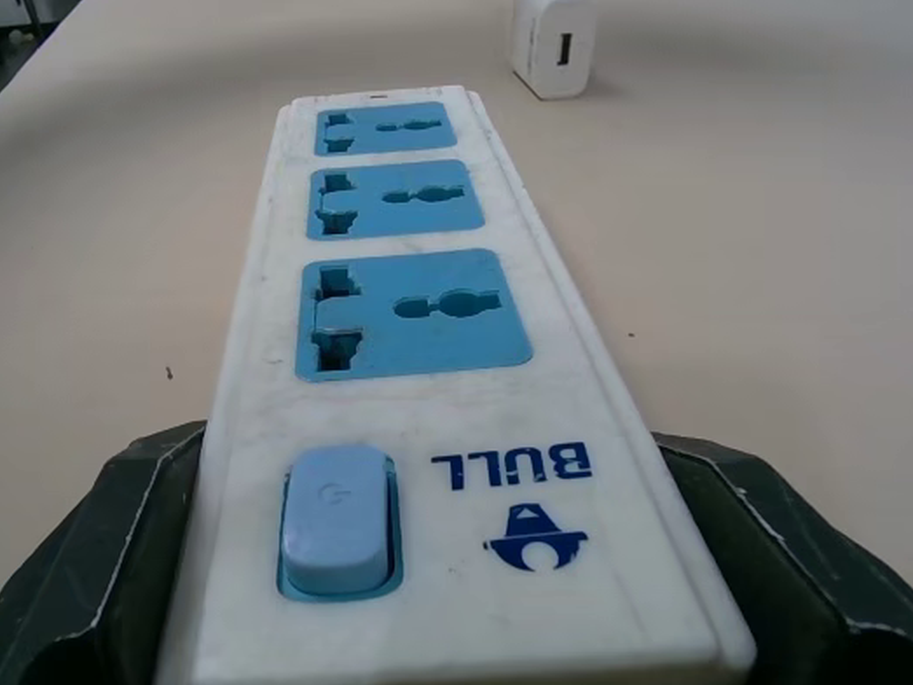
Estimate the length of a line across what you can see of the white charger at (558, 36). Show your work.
True size ≈ 3.5 cm
Edges: (510, 36), (594, 36)
Size in pixels = 594 − 510 = 84 px
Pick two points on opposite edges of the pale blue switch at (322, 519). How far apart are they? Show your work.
True size ≈ 1.0 cm
Edges: (283, 519), (390, 519)
Size in pixels = 390 − 283 = 107 px
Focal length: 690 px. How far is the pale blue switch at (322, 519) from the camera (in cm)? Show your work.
Depth = focal length × true size / size in pixels = 690 × 1.0 / 107 = 6.4 cm
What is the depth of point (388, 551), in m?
0.068
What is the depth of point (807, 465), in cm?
12.4
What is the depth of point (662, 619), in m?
0.062
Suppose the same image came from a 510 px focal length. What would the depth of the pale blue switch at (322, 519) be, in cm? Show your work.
Depth = focal length × true size / size in pixels = 510 × 1.0 / 107 = 4.8 cm
